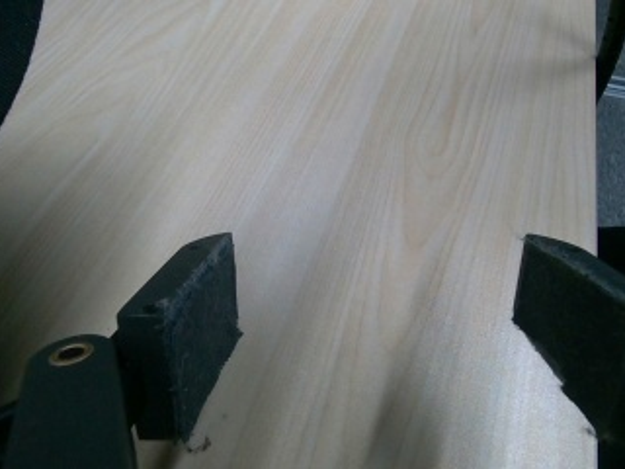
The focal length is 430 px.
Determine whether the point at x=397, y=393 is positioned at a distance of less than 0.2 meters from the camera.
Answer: Yep
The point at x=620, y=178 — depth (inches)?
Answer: About 36.9 inches.
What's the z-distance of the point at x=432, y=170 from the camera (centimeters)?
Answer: Depth: 18.9 centimeters.
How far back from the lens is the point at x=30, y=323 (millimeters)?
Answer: Maybe 164 millimeters.
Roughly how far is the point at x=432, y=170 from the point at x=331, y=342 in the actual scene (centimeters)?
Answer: Around 9.1 centimeters.
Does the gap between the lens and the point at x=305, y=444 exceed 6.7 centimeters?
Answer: Yep
